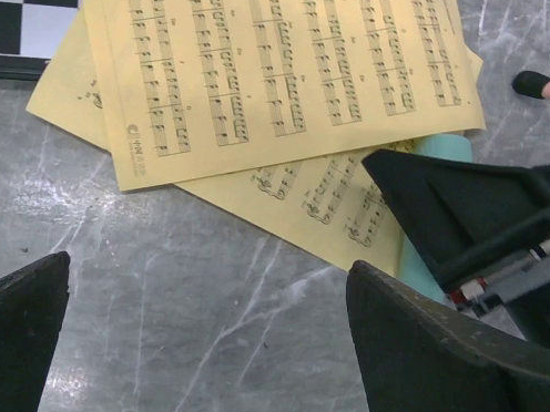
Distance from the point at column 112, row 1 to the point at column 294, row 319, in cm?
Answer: Straight line: 25.8cm.
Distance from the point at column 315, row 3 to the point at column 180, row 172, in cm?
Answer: Straight line: 15.9cm.
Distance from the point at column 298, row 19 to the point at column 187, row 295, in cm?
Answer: Straight line: 21.4cm.
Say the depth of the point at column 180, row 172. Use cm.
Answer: Roughly 32.2cm.
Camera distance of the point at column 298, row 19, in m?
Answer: I'd say 0.349m.
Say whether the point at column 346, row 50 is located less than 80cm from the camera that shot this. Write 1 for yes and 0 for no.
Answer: 1
